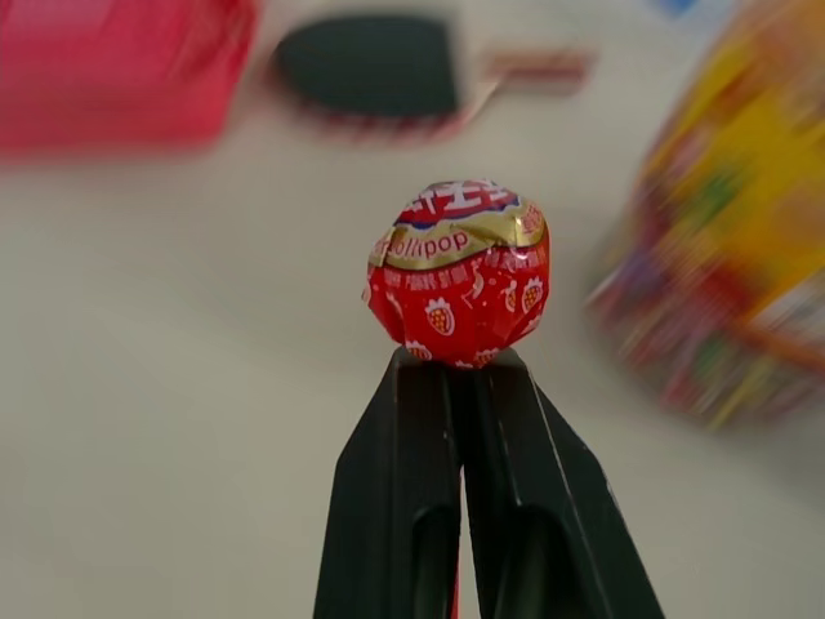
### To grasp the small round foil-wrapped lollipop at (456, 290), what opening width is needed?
~28 mm

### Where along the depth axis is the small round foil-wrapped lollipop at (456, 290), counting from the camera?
~74 mm

